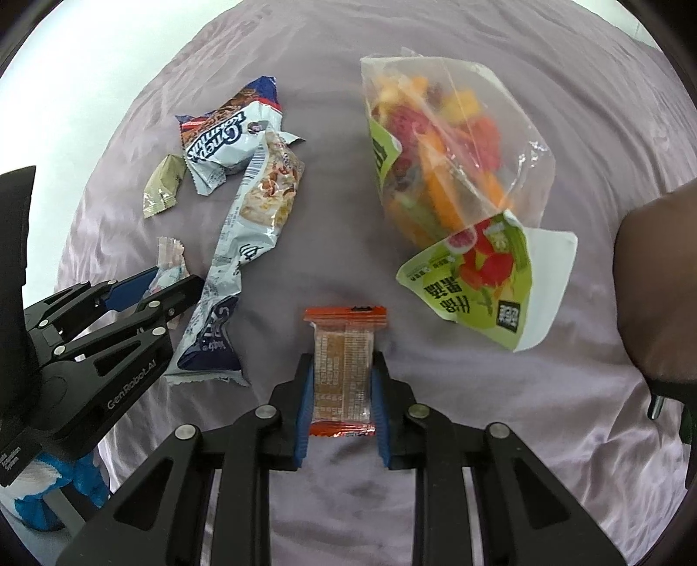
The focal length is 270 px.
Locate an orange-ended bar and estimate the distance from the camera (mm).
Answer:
(343, 370), 108 mm

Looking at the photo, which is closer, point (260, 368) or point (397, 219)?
point (397, 219)

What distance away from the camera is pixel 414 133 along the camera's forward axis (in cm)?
7.6

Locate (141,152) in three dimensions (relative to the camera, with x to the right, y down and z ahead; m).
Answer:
(-0.217, -0.152, 0.201)

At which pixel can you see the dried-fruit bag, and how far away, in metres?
(453, 173), 0.072 metres

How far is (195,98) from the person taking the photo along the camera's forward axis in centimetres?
19.7

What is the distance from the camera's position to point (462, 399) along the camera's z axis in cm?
10.3

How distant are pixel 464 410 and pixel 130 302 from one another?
7.86 inches

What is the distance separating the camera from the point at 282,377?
126 millimetres

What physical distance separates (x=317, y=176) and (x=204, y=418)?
0.509 ft

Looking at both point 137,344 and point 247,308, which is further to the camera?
point 247,308

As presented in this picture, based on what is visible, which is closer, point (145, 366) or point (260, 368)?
point (145, 366)

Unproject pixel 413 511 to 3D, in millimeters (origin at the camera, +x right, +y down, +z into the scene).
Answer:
(34, 105, 94)

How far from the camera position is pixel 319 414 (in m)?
0.107

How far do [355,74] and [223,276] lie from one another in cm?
17.4

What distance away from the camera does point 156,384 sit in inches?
5.45

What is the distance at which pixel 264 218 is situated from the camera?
0.124 m

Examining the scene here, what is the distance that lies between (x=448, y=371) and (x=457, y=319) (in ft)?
0.075

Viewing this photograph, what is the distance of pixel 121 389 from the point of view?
0.220 feet
